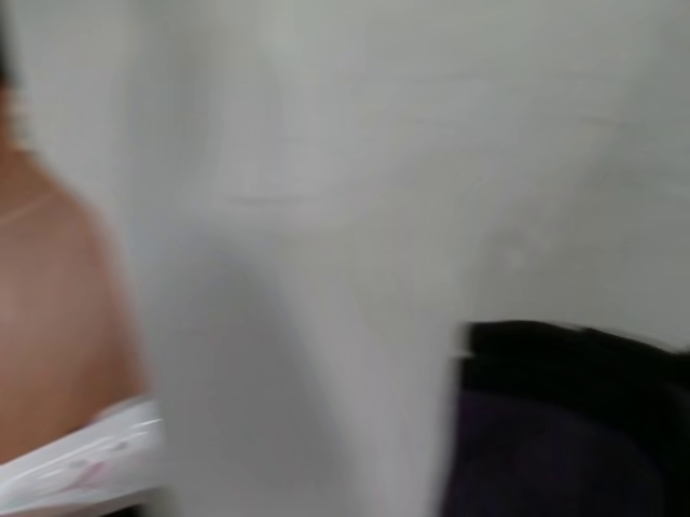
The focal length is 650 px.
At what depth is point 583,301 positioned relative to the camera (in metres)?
0.21

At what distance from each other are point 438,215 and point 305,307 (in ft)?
0.19

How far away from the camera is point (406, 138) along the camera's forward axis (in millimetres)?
239

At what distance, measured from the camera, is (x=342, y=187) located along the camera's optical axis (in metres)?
0.24

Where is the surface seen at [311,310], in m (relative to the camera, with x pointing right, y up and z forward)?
(-0.015, -0.019, 0.237)

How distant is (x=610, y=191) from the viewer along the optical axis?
21.9 cm

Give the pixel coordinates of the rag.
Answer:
(561,442)

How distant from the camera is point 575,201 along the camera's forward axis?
0.22 meters

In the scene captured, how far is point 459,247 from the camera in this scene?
0.23m

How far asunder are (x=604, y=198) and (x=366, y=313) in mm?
89

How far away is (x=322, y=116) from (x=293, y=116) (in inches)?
0.46

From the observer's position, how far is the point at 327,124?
0.25m

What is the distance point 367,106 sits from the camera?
0.803ft

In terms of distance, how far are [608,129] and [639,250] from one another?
42mm

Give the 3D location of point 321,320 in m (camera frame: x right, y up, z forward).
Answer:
(-0.011, -0.022, 0.236)
